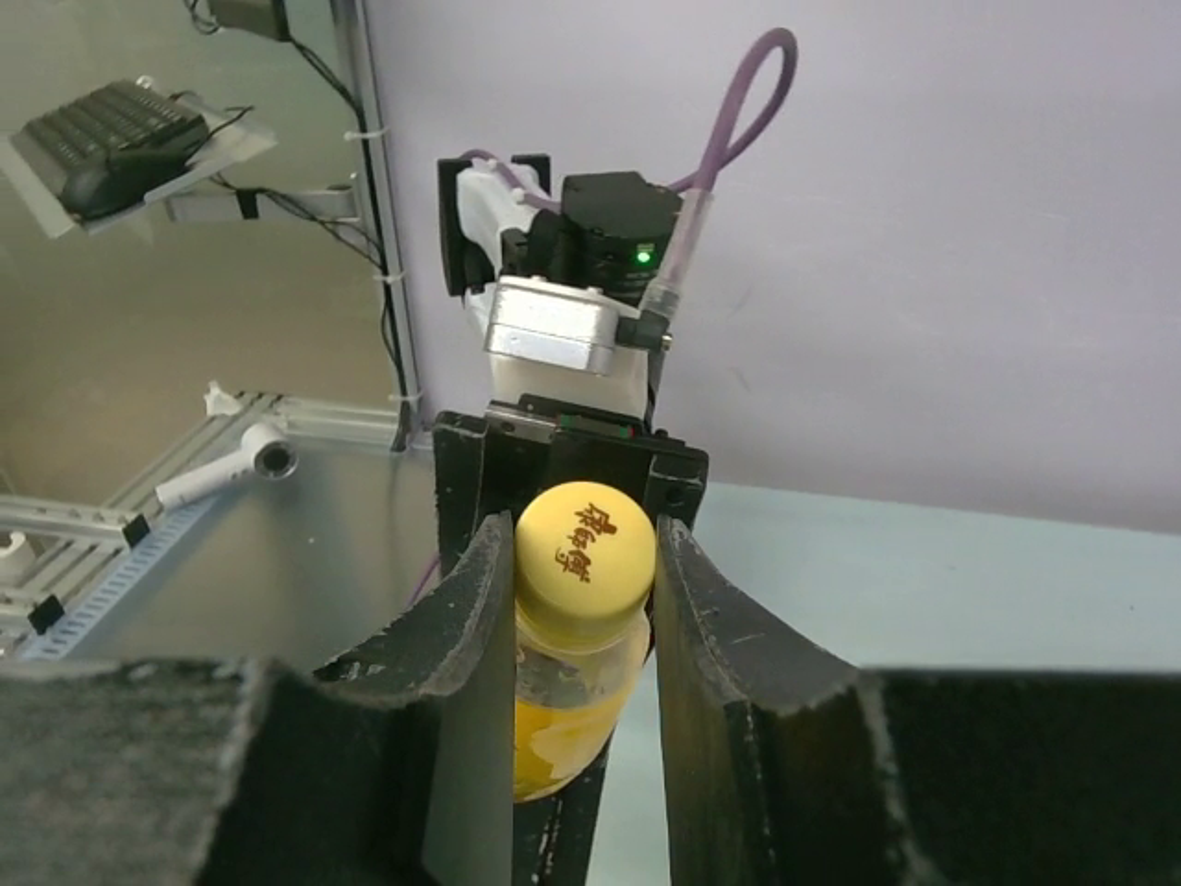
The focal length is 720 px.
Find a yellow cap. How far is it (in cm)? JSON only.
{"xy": [584, 536], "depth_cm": 13.8}
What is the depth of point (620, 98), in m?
0.72
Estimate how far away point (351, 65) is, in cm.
71.4
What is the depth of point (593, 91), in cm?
71.7
